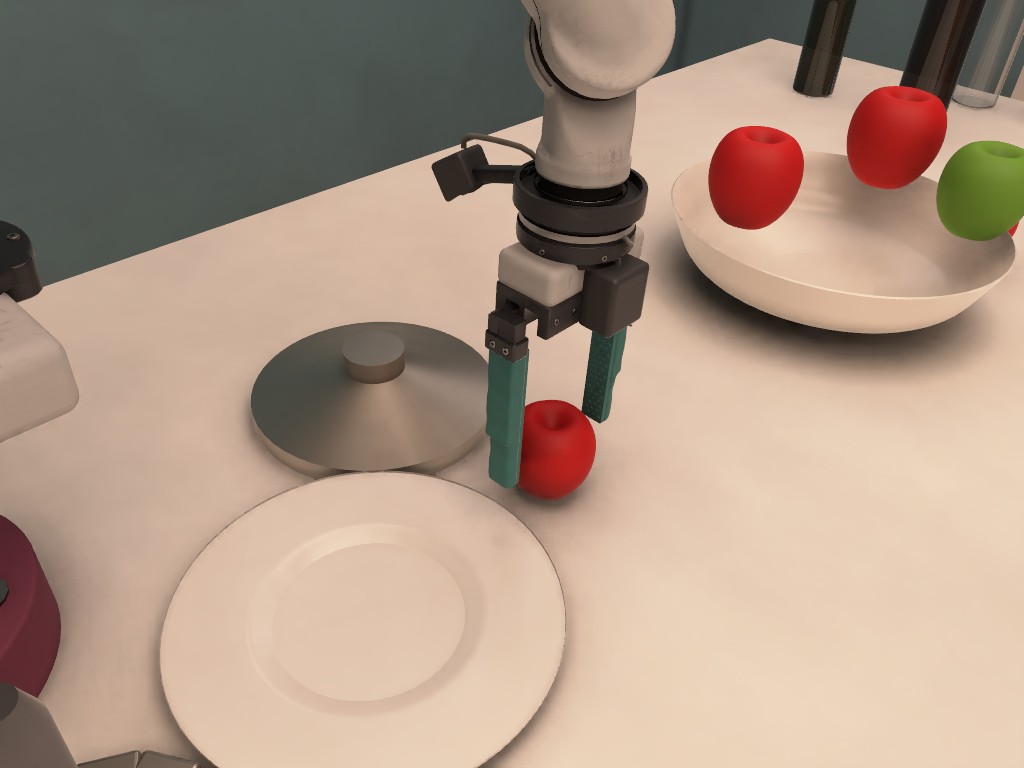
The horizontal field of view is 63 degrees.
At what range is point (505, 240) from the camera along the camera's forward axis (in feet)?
2.779

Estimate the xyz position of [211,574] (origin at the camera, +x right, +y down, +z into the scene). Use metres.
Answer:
(-0.173, 0.109, 0.479)

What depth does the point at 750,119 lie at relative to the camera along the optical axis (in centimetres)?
117.0

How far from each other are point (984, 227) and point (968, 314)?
0.336 feet

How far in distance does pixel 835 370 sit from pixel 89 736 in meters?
0.582

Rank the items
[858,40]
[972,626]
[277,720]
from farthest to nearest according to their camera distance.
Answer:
[858,40] > [972,626] > [277,720]

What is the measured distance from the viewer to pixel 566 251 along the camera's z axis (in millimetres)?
422

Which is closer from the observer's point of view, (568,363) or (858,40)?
(568,363)

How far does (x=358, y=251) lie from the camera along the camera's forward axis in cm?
81.5

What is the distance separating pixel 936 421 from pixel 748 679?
0.304m

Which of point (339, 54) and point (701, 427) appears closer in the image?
point (701, 427)

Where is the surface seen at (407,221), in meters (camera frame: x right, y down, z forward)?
(-0.109, -0.170, 0.871)

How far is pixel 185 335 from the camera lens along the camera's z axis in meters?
0.688

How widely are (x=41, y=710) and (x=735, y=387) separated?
523 mm

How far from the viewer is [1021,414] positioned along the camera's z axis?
0.655 metres

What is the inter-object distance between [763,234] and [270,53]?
1.365m

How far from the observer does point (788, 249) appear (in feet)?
2.764

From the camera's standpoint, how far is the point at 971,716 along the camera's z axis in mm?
442

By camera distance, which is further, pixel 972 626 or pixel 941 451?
pixel 941 451

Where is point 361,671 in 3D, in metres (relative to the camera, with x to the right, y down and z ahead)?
(-0.080, 0.152, 0.441)

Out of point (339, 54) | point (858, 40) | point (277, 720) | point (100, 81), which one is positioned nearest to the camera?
point (277, 720)

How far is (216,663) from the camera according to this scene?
43.3cm

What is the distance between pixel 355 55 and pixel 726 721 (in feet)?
6.177
